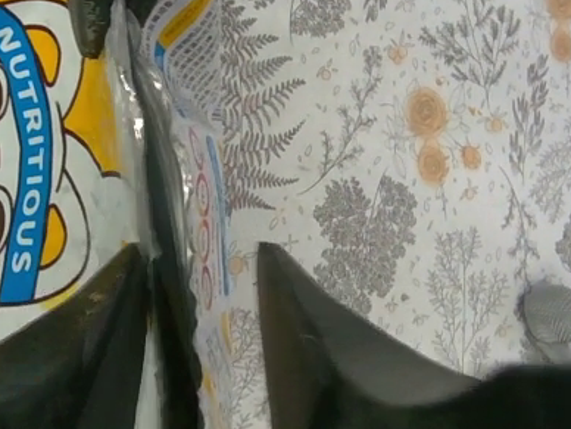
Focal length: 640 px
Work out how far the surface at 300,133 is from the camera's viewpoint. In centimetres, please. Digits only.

46.9

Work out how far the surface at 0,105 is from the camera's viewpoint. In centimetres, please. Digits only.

20.1

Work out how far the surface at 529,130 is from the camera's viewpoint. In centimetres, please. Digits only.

56.5

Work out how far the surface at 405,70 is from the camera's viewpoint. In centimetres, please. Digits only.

50.8

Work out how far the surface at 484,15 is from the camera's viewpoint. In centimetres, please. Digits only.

54.2

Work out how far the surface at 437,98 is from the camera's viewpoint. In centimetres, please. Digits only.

52.2

